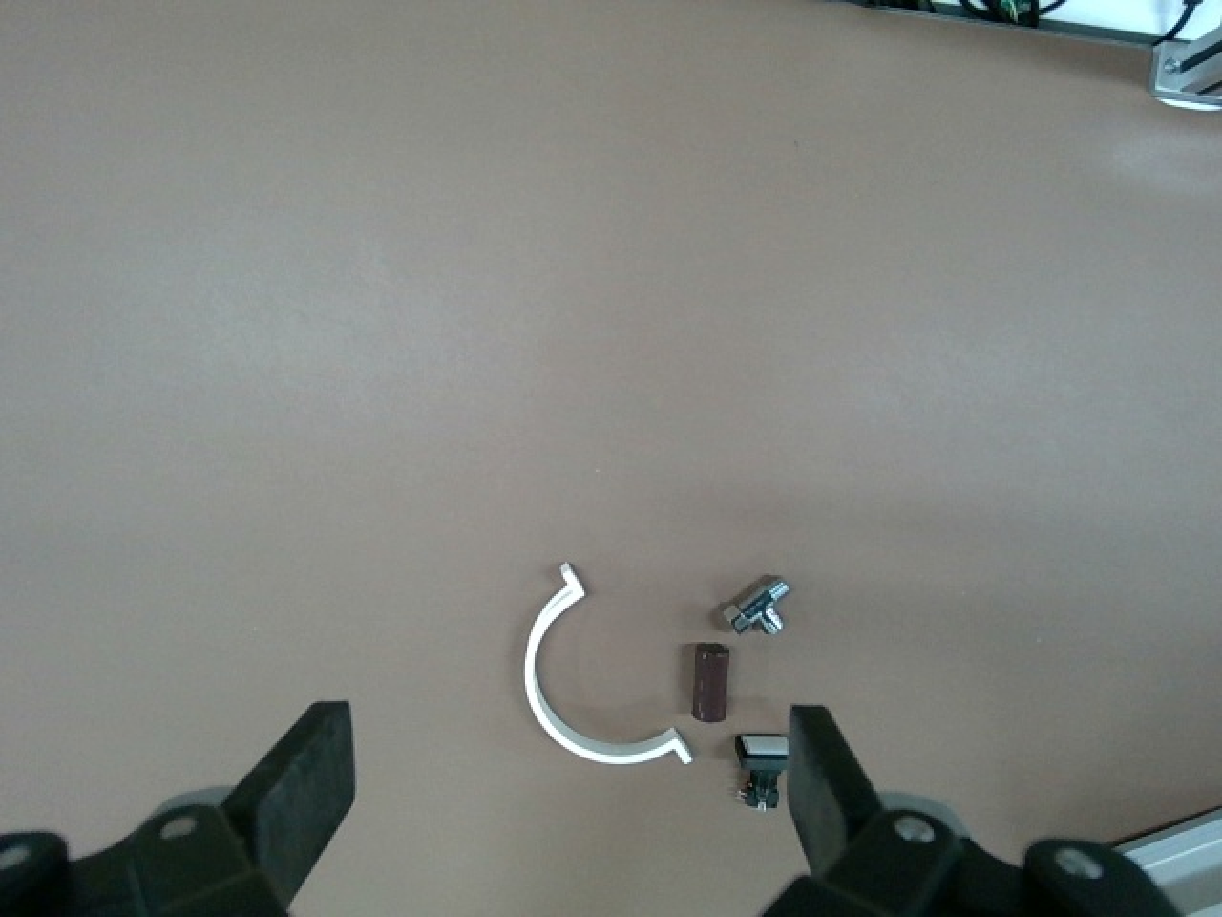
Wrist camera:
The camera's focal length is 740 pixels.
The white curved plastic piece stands 1.8 centimetres high.
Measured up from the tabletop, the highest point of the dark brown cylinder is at 2.0 centimetres.
